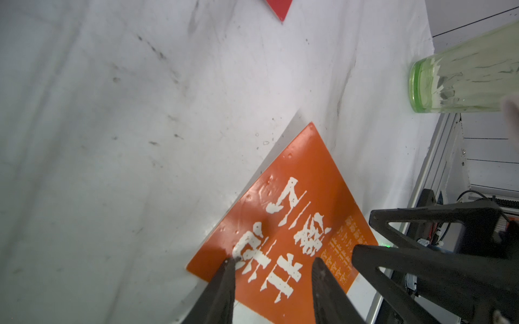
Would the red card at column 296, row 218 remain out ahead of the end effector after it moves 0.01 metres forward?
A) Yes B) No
A
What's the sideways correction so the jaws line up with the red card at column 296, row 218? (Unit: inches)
right 0.7 inches
